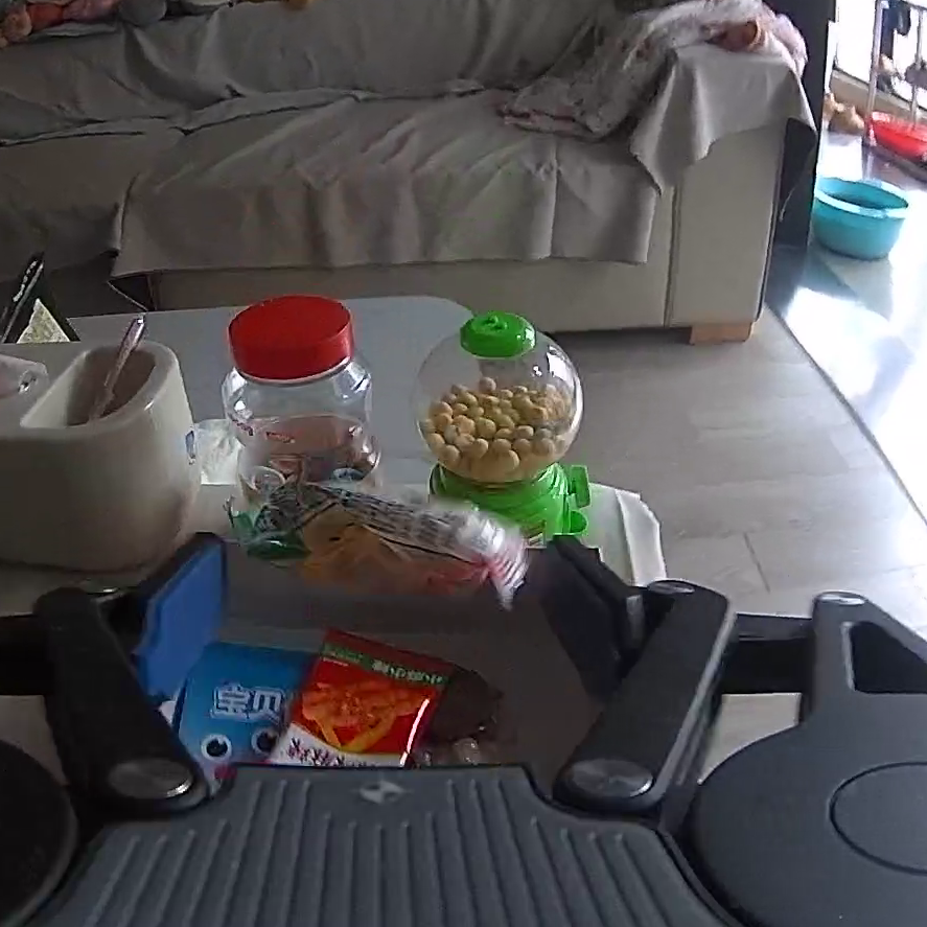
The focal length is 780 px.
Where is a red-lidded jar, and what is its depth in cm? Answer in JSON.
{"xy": [298, 387], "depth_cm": 38.8}
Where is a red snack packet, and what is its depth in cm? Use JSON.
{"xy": [362, 708], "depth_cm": 32.0}
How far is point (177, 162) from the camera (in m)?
1.588
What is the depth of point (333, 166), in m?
1.466
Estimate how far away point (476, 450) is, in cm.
38.1
